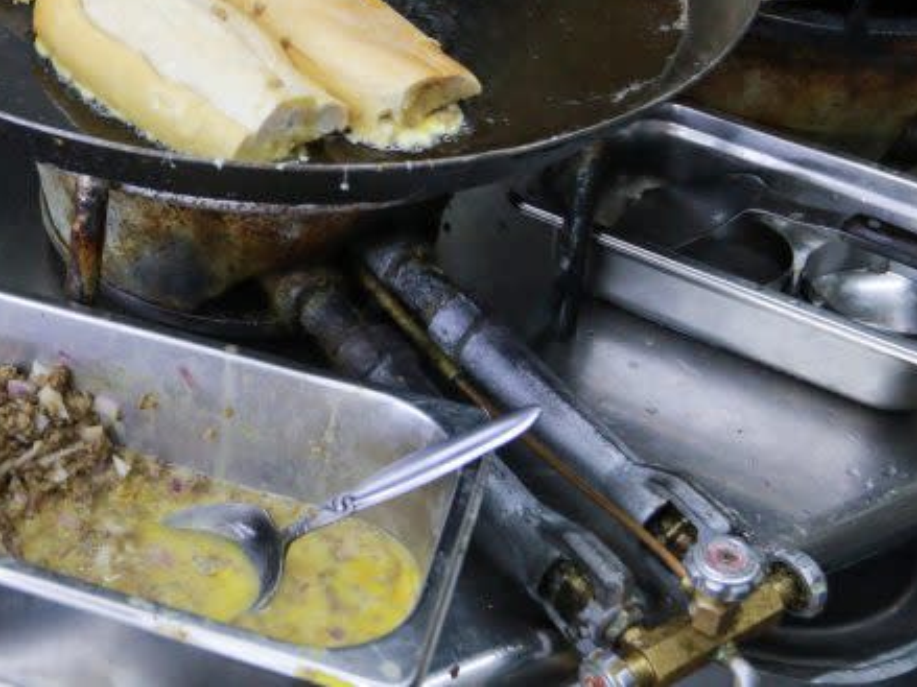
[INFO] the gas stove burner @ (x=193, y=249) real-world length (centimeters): 18.2
